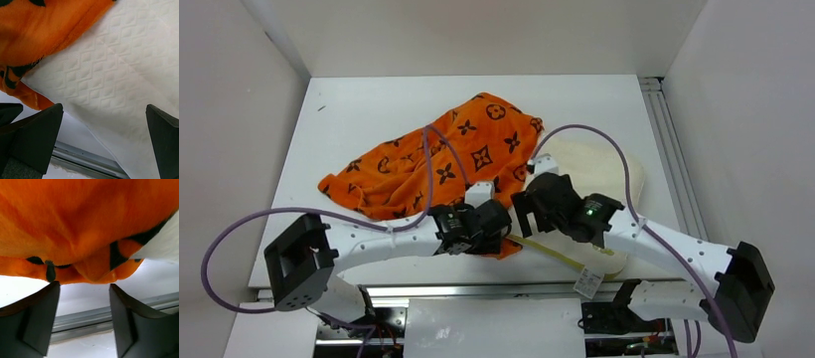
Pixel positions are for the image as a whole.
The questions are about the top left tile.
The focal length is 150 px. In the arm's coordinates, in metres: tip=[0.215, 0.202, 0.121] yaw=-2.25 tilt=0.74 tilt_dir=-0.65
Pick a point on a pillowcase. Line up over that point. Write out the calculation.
Pillowcase: pixel (35, 33)
Spot straight below the gripper: (104, 105)
Error right in the picture ≈ -0.065 m
Error up in the picture ≈ 0.075 m
Picture right, in the arm's axes = (cos(yaw), sin(yaw)) = (cos(-2.25), sin(-2.25)) = (-0.628, -0.778)
Picture up, in the arm's axes = (-sin(yaw), cos(yaw)) = (0.778, -0.628)
Move = error right × picture right + error up × picture up = -0.065 × (-0.628, -0.778) + 0.075 × (0.778, -0.628) = (0.099, 0.003) m
Target = tip + move = (0.215, 0.202) + (0.099, 0.003) = (0.314, 0.205) m
Length of the move = √(0.099² + 0.003²) = 0.099 m
Lined up before the move (within 0.02 m)? 0.099 ≥ 0.02, so no
